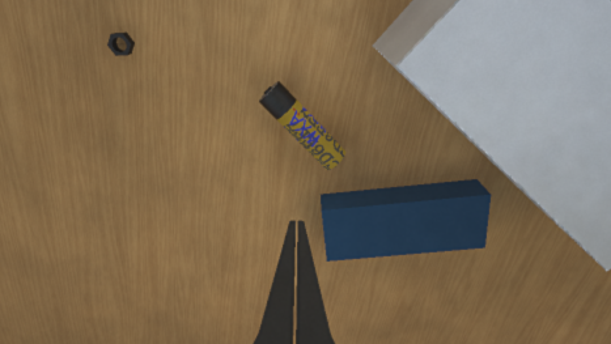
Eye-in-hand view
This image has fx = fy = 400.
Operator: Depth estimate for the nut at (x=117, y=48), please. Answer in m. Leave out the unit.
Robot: 0.249
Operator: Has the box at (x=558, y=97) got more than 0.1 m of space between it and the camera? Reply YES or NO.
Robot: YES
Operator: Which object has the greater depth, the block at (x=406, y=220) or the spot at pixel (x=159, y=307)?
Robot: spot at pixel (x=159, y=307)
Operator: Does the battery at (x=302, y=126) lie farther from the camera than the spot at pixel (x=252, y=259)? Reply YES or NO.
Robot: NO
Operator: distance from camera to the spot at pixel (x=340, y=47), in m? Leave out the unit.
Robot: 0.253
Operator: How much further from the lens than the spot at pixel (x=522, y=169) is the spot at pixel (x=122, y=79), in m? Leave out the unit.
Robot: 0.055
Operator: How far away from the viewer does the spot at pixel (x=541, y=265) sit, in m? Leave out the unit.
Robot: 0.321
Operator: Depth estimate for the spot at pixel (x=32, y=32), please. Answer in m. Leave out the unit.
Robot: 0.249
